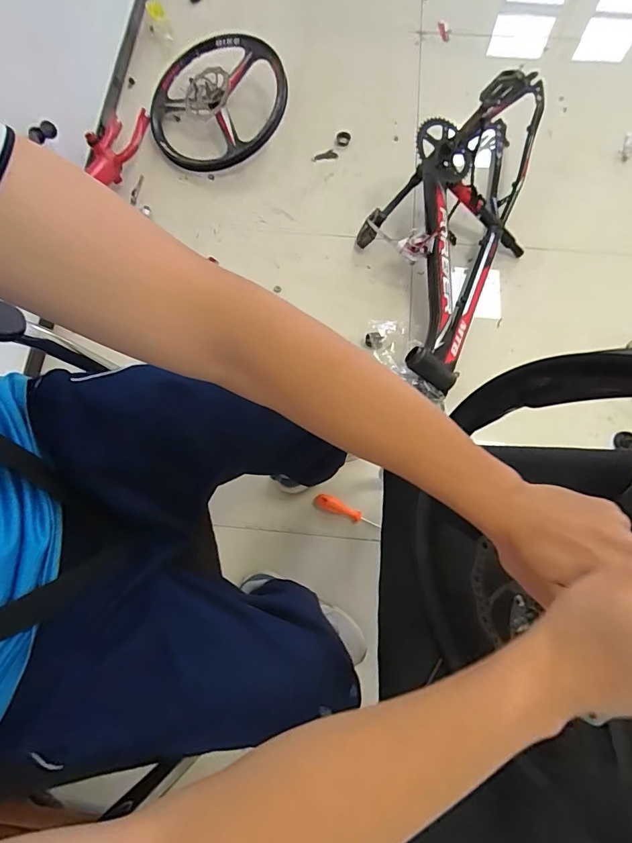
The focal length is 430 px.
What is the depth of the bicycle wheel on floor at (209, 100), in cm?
124.2
